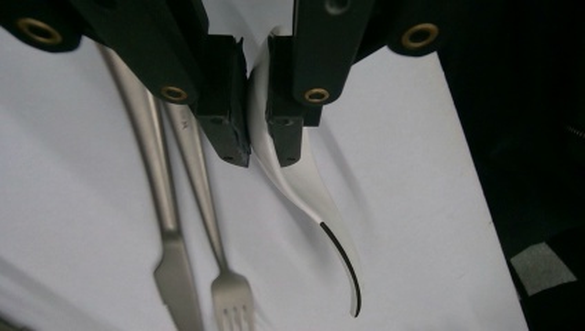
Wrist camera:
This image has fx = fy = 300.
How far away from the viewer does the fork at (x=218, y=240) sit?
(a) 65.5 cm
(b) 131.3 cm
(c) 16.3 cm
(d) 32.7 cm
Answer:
(c) 16.3 cm
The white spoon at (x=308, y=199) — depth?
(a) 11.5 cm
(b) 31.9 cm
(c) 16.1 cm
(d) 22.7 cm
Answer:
(a) 11.5 cm
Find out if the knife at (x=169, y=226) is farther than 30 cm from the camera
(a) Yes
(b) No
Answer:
(b) No
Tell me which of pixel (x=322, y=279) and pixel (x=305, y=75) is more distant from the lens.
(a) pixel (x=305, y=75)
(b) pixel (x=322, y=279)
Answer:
(b) pixel (x=322, y=279)
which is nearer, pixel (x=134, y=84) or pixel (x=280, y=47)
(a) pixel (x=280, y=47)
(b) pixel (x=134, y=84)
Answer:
(a) pixel (x=280, y=47)
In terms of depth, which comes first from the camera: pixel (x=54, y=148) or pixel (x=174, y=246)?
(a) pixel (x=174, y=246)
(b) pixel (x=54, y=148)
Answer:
(b) pixel (x=54, y=148)
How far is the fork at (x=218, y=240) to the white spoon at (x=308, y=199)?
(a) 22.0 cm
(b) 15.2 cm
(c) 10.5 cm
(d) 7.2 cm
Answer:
(d) 7.2 cm
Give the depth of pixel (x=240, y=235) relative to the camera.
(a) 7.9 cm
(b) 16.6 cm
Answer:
(b) 16.6 cm
